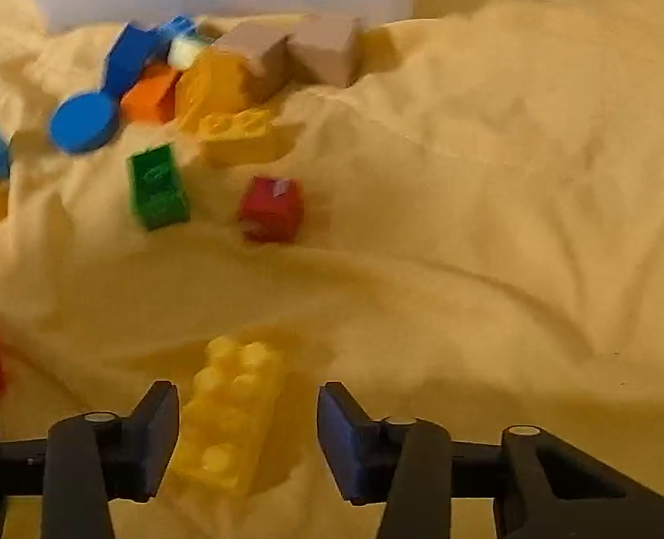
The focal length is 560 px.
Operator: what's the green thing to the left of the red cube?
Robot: a toy building brick
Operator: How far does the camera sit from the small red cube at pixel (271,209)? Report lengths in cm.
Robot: around 20.8 centimetres
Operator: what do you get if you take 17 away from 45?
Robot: 28
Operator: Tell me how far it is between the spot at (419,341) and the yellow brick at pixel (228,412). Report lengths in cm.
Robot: around 6.9 centimetres
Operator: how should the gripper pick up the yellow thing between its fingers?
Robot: close the fingers on its two long sides and lift it straight up so the cloth doesn't get pinched.
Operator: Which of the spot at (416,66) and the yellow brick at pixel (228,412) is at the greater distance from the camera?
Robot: the spot at (416,66)
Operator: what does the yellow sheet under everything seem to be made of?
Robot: fabric
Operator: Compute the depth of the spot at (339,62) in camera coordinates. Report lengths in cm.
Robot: around 25.4 centimetres
